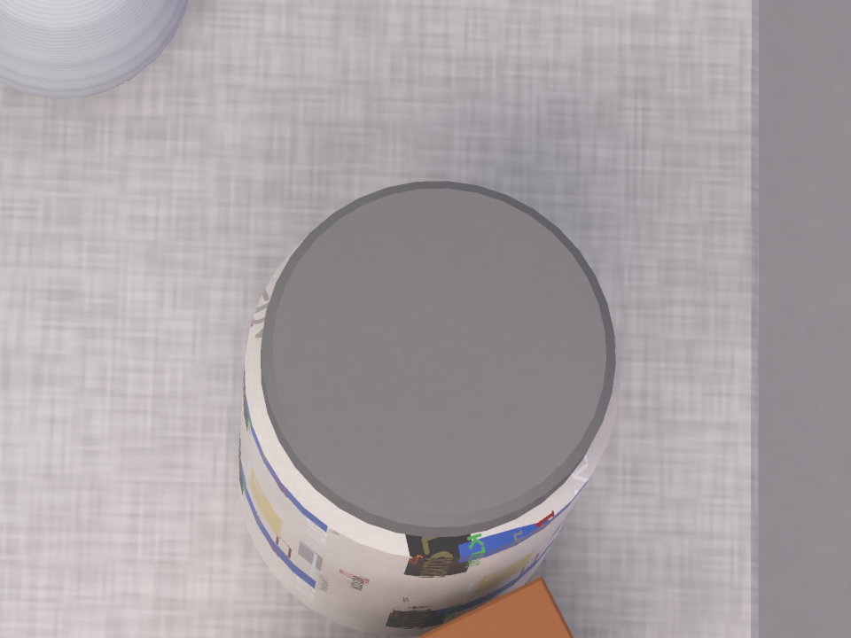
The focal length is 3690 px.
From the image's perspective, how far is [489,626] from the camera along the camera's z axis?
72.5cm

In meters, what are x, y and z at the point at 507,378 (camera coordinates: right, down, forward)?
(0.015, 0.011, 0.686)

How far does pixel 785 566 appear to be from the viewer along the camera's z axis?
1759 millimetres

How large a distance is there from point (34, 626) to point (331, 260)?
152 millimetres

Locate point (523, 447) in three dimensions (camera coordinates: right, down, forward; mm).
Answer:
(18, 24, 684)

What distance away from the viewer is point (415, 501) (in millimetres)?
680

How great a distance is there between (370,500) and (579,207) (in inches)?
6.61

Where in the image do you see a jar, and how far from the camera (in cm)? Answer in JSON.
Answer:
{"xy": [422, 405], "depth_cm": 68.4}

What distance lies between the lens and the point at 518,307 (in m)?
0.690

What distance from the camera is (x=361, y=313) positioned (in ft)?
2.255

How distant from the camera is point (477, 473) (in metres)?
0.682

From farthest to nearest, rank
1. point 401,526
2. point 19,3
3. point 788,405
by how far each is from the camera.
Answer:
point 788,405 > point 19,3 > point 401,526

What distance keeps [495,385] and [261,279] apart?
147 millimetres

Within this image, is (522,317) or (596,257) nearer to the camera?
(522,317)

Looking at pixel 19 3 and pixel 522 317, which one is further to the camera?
pixel 19 3

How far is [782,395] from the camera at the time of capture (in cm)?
177.8

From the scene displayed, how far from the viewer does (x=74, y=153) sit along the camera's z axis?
2.711ft

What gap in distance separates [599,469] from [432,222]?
140 mm
